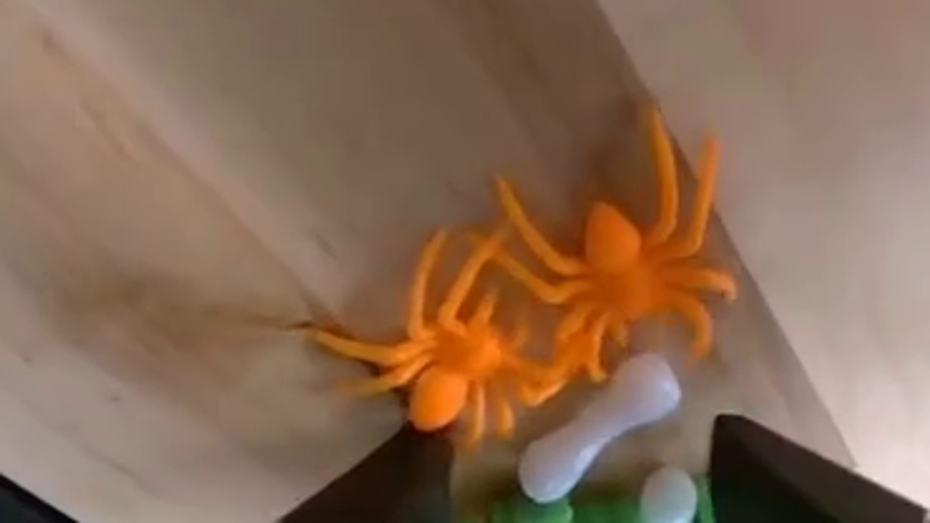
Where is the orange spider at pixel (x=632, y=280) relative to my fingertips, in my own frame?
0.3 cm to the right, then 2.5 cm up, then 0.4 cm back
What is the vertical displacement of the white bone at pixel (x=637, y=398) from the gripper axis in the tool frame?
0.8 cm up
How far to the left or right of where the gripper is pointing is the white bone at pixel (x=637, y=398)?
0.5 cm to the right
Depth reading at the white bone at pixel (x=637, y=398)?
10.4 cm
